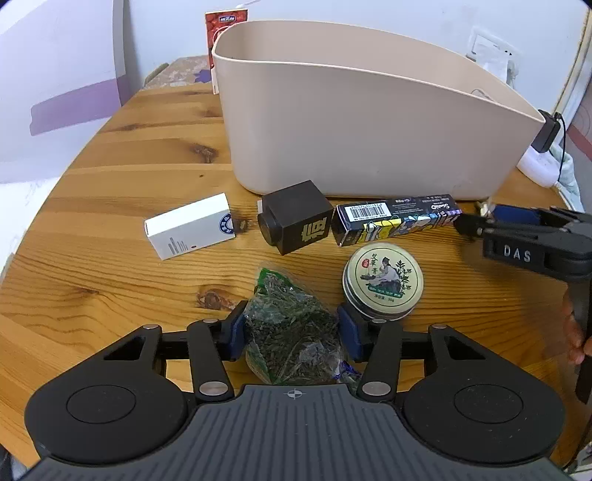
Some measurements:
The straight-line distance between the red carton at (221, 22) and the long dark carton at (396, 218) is 326 mm.
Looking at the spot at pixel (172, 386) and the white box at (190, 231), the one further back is the white box at (190, 231).
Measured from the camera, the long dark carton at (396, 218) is 192 mm away.
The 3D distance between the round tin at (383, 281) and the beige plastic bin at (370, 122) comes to 99 mm.
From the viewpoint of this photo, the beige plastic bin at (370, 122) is 156 mm away.
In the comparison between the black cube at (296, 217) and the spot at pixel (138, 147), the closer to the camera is the black cube at (296, 217).
